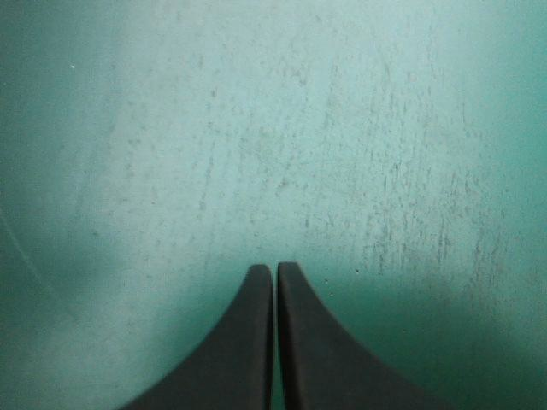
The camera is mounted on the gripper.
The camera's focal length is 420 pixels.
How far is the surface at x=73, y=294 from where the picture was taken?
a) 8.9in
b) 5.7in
a
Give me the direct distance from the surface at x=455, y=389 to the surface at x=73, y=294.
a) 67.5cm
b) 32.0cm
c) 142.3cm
b
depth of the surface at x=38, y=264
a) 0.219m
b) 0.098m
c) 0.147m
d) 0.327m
a
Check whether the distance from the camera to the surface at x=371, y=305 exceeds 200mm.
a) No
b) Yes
b
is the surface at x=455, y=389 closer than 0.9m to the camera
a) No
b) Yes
b
